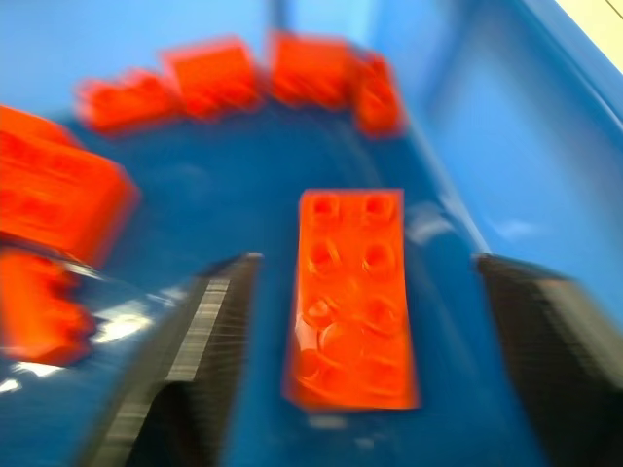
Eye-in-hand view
The flat orange brick: how wide in m?
approx. 0.03 metres
How far does the flat orange brick lie from the point of view of this shot in m?
approx. 0.11 metres
Please estimate the real-world length of the flat orange brick, taking its longest visible dimension. In m, please.
approx. 0.06 metres
